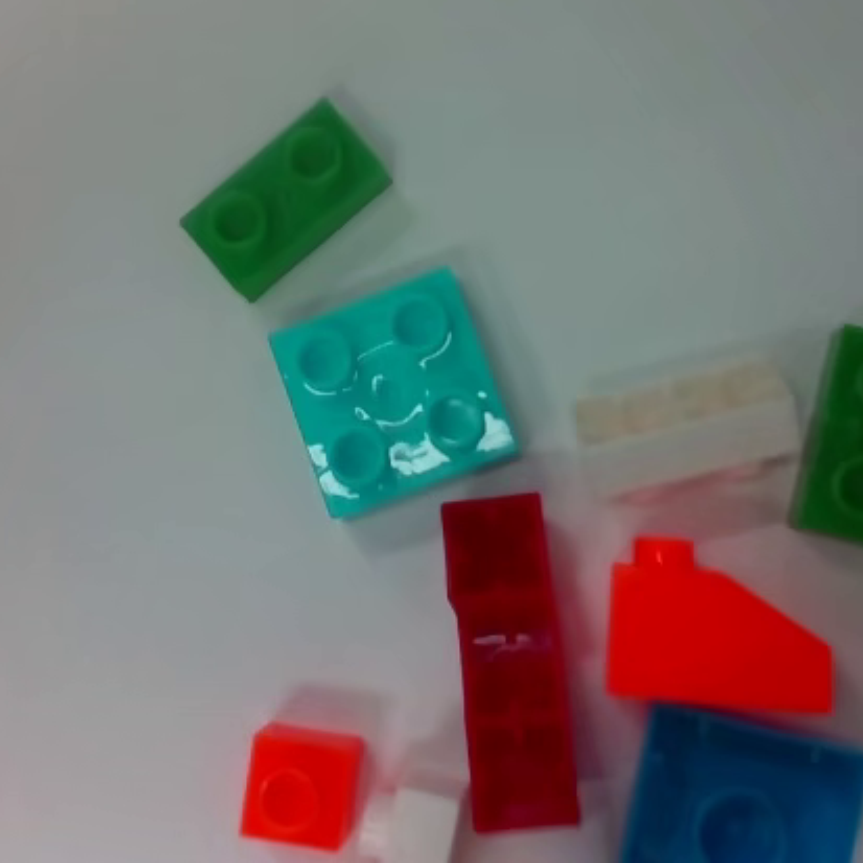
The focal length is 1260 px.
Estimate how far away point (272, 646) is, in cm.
20.2
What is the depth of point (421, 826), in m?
0.18
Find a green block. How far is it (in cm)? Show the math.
Location: (314, 174)
Opposite edges: (213, 263), (359, 138)
Size in pixels = √((359 − 213)² + (263 − 138)²) = 192 px
Real size ≈ 3.1 cm
Depth = focal length × real size ÷ size in pixels = 1260 × 3.1 ÷ 192 = 20.3 cm
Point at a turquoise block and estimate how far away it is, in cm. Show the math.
Location: (389, 381)
Opposite edges: (301, 429), (485, 359)
Size in pixels = √((485 − 301)² + (429 − 359)²) = 197 px
Real size ≈ 3.0 cm
Depth = focal length × real size ÷ size in pixels = 1260 × 3.0 ÷ 197 = 19.2 cm
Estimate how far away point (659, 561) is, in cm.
18.9
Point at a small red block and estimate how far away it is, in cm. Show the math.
Location: (301, 770)
Opposite edges: (247, 777), (356, 795)
Size in pixels = √((356 − 247)² + (795 − 777)²) = 110 px
Real size ≈ 1.7 cm
Depth = focal length × real size ÷ size in pixels = 1260 × 1.7 ÷ 110 = 19.5 cm
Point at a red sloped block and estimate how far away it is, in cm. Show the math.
Location: (696, 638)
Opposite edges: (612, 618), (810, 632)
Size in pixels = √((810 − 612)² + (632 − 618)²) = 198 px
Real size ≈ 2.8 cm
Depth = focal length × real size ÷ size in pixels = 1260 × 2.8 ÷ 198 = 17.8 cm
